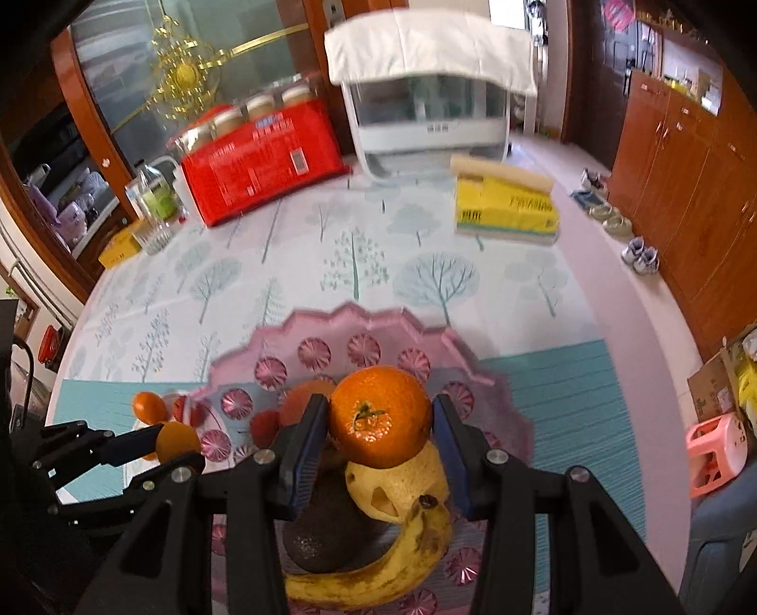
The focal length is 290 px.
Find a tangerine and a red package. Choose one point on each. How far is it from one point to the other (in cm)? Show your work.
Tangerine: at (379, 419), depth ≈ 10.3 cm
Red package: at (287, 150), depth ≈ 42.3 cm
Gap across the image ≈ 37.8 cm
Depth gap = 42.3 − 10.3 = 32.0 cm
Distance = √(gap across the image² + depth gap²) = √(37.8² + 32.0²) = 49.5 cm
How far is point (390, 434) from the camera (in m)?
0.102
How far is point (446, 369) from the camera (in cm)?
20.7
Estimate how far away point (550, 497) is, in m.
0.062
